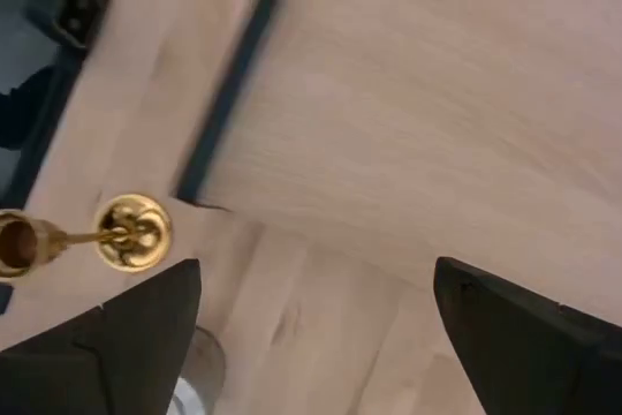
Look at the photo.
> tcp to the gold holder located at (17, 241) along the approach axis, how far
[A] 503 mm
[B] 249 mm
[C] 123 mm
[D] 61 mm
D
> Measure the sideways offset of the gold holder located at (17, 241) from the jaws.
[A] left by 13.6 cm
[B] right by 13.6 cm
A
